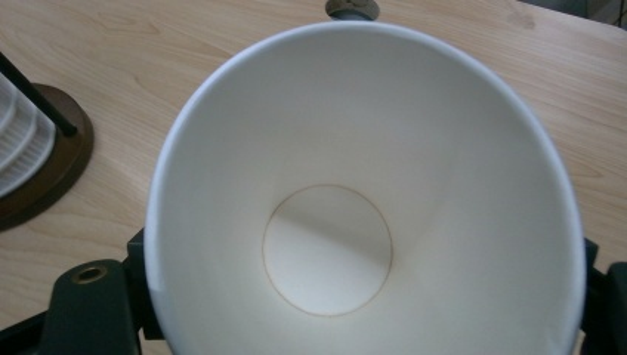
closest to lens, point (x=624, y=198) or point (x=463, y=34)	point (x=624, y=198)
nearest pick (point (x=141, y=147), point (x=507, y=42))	point (x=141, y=147)
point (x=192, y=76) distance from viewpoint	24 centimetres
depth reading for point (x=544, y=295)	6 centimetres
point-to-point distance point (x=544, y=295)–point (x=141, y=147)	22 centimetres
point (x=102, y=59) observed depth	24 centimetres
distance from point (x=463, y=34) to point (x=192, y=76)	23 centimetres
